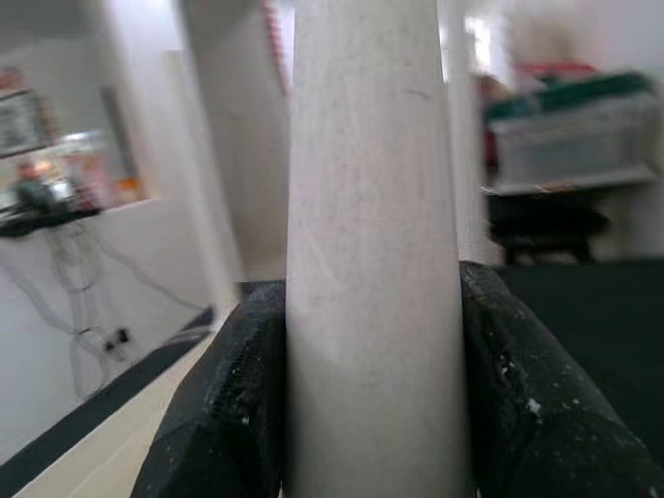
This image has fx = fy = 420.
**Question:** Which of point (148, 366) and point (367, 32) is at the front, depth-wise? Tell me briefly.
**Answer:** Of point (148, 366) and point (367, 32), the one in front from the camera's view is point (367, 32).

**Question:** Please report the distance between the lens and point (414, 359). Report lengths in mm. Tell me briefly.
**Answer:** Point (414, 359) lies at roughly 67 mm from the camera.

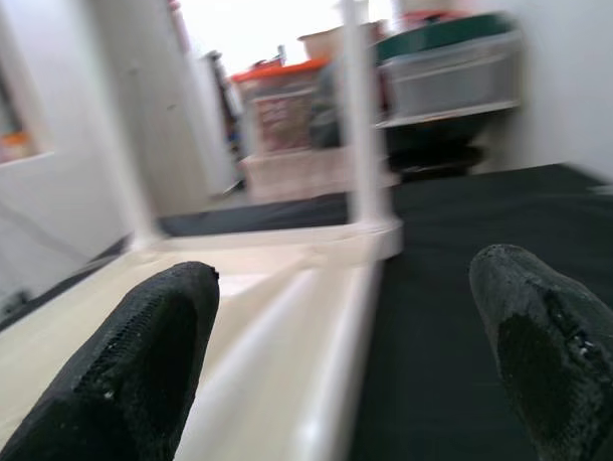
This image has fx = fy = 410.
**Question:** Which of point (475, 46) and point (353, 37) is at the front, depth-wise? Tell me briefly.
**Answer:** Of point (475, 46) and point (353, 37), the one in front from the camera's view is point (353, 37).

**Question:** Please report the distance between the lens and point (137, 261). Report lengths in mm. Tell me briefly.
**Answer:** Point (137, 261) lies at roughly 513 mm from the camera.

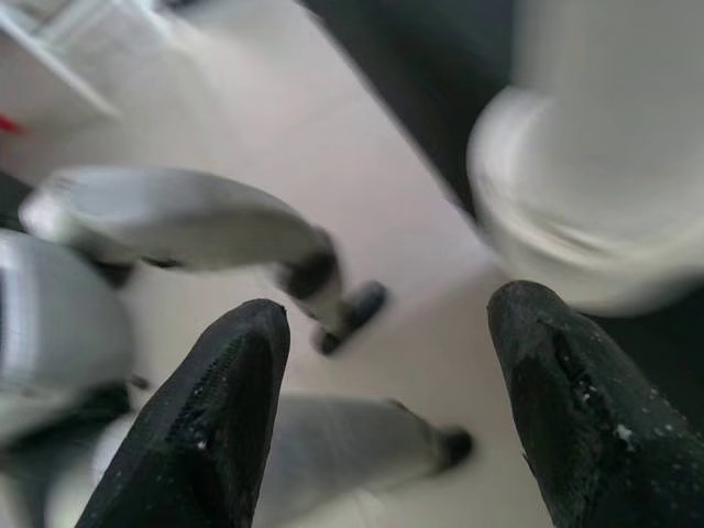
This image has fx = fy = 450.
**Question:** Which of point (351, 315) and point (564, 471) is at the front, depth-wise? Tell me briefly.
**Answer:** Of point (351, 315) and point (564, 471), the one in front from the camera's view is point (564, 471).

**Question:** Please report the distance between the lens and point (171, 411). Report lengths in mm. Tell me briefly.
**Answer:** Point (171, 411) lies at roughly 65 mm from the camera.

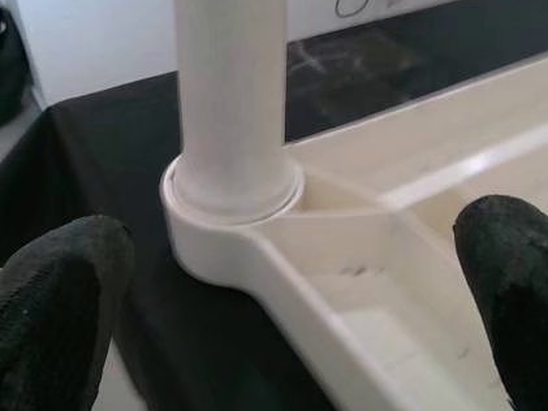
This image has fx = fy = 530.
**Question:** Which of point (93, 327) and point (418, 98) is at the front, depth-wise? Tell me briefly.
**Answer:** Of point (93, 327) and point (418, 98), the one in front from the camera's view is point (93, 327).

**Question:** Please report the distance between the lens and point (369, 379). Report lengths in mm. Tell me briefly.
**Answer:** Point (369, 379) lies at roughly 161 mm from the camera.

